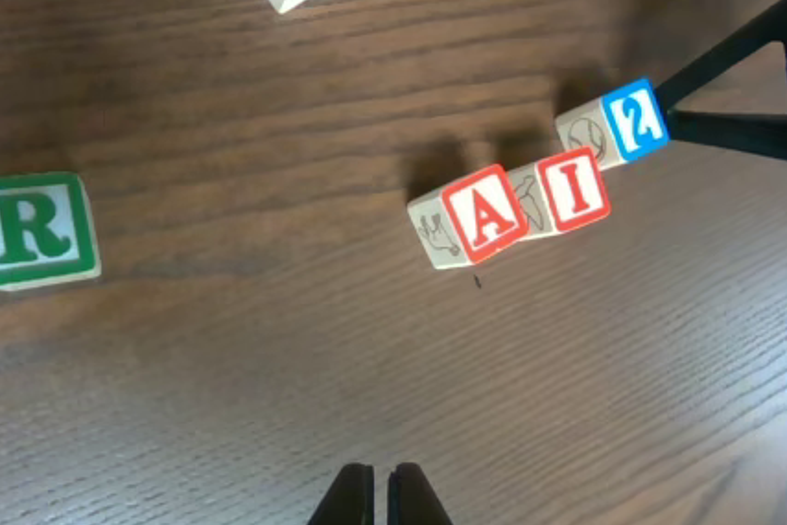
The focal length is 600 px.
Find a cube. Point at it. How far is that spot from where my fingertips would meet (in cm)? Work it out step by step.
Where the fingertips would meet: pixel (372, 494), depth ≈ 9.5 cm
Cube: pixel (30, 220), depth ≈ 16.7 cm
Forward = object depth − fingertip depth = 16.7 − 9.5 = 7.2 cm
Right of the fingertips ≈ -9.7 cm
Down from the fingertips ≈ -5.1 cm
Total distance = √(forward² + right² + down²) = √(7.2² + (-9.7)² + (-5.1)²) = 13.1 cm
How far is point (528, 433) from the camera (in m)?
0.26
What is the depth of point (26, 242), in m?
0.17
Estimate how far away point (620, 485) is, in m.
0.28
